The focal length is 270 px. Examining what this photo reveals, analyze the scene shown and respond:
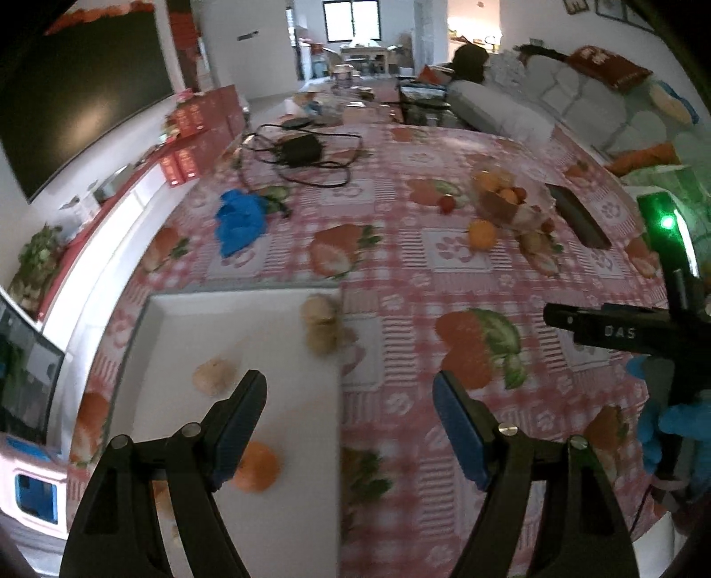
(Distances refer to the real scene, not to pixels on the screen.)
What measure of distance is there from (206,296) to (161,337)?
0.241 feet

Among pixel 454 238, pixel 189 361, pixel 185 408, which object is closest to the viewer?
pixel 185 408

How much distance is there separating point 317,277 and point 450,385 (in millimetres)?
197

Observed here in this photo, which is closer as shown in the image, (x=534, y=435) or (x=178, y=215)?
(x=534, y=435)

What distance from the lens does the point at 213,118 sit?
173.2 centimetres

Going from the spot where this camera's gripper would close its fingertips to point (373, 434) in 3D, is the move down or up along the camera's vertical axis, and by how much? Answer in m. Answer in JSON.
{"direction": "down", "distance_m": 0.059}

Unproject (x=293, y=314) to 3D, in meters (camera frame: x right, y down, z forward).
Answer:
(-0.049, 0.010, 0.241)

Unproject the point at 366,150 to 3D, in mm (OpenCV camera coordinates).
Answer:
(33, -286, 452)

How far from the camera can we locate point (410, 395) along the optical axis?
19.5cm

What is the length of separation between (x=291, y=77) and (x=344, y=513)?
4.870 metres

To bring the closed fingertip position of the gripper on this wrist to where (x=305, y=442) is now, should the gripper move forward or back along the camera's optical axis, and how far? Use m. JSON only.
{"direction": "forward", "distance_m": 0.046}

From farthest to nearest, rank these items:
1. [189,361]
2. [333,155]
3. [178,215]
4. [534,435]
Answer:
1. [333,155]
2. [178,215]
3. [189,361]
4. [534,435]

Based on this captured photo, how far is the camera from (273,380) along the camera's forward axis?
206 mm

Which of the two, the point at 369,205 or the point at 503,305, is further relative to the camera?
the point at 369,205

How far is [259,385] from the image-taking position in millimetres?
103

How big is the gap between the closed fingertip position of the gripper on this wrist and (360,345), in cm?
9.4

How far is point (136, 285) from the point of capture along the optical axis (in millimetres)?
253

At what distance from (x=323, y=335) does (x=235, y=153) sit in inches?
18.22

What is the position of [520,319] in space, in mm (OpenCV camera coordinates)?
(164, 15, 224)

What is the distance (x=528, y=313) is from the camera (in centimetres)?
22.7

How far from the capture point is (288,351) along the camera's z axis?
0.726 ft

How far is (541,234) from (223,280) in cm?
40.4

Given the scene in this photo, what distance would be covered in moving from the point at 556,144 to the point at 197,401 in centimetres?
83.3

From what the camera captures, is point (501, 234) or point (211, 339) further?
point (501, 234)

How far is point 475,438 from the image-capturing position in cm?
7.0

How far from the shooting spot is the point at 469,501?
0.463ft

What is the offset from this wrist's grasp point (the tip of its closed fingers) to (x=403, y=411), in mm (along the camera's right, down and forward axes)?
(40, 45, 57)
